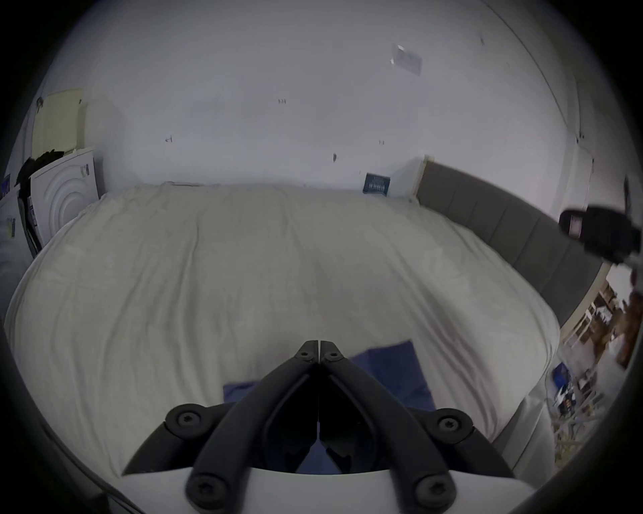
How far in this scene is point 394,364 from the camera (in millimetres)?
237

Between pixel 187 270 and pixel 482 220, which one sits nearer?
pixel 187 270

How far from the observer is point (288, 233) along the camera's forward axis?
489mm

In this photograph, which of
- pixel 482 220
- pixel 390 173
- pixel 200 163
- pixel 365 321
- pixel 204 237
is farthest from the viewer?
pixel 390 173

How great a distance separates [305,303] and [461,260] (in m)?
0.54

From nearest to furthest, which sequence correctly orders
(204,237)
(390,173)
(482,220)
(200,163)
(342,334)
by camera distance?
(342,334)
(204,237)
(482,220)
(200,163)
(390,173)

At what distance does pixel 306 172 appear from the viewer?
103.2 cm

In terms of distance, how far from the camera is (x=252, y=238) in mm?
443

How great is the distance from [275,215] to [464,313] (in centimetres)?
58.5

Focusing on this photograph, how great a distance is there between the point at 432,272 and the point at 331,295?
12.00 inches

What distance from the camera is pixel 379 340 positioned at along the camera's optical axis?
0.907 ft

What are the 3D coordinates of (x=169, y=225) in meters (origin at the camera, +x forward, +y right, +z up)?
(0.427, -0.433, 0.092)

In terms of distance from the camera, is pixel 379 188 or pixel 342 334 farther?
pixel 379 188

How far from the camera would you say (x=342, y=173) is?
107.5 cm

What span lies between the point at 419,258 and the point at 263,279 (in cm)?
41.9

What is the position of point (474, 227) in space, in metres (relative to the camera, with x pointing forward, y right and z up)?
(0.703, 0.713, 0.145)

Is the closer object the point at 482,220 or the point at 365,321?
the point at 365,321

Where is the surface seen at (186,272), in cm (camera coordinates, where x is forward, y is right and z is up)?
(30.6, -25.9, -2.7)

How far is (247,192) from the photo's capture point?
75.7 centimetres

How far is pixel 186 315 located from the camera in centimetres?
23.8

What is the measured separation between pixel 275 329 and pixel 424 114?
1441 mm

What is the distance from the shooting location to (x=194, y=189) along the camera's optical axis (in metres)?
0.73

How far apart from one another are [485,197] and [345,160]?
788 millimetres
